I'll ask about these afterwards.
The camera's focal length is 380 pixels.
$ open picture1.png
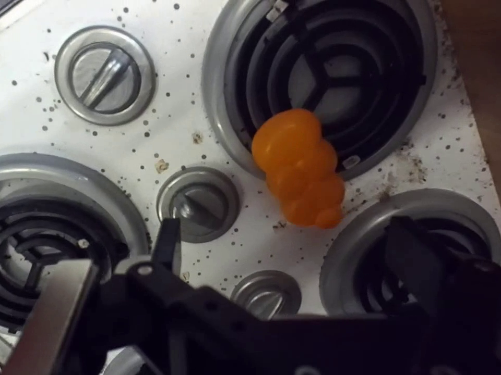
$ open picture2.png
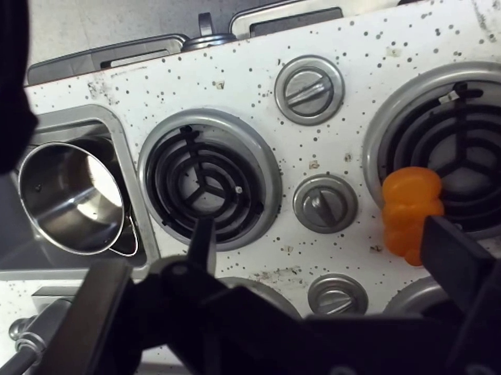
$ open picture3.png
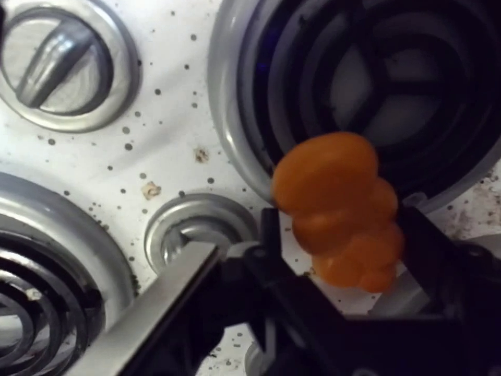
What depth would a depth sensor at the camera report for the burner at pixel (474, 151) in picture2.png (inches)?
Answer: 11.2 in
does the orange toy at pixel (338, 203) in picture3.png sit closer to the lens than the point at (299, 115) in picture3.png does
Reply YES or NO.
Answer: YES
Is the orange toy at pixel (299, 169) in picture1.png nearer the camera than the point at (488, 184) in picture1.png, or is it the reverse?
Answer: The orange toy at pixel (299, 169) in picture1.png
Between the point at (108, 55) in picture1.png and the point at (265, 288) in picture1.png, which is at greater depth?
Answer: The point at (265, 288) in picture1.png
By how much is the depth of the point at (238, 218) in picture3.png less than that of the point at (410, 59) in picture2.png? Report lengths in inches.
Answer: 3.9 in
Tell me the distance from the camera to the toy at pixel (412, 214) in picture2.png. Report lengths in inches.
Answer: 11.0 in
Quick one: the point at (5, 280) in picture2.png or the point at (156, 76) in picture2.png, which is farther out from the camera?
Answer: The point at (5, 280) in picture2.png
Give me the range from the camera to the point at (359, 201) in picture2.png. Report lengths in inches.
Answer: 13.2 in
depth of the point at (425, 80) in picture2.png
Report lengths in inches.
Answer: 11.1 in
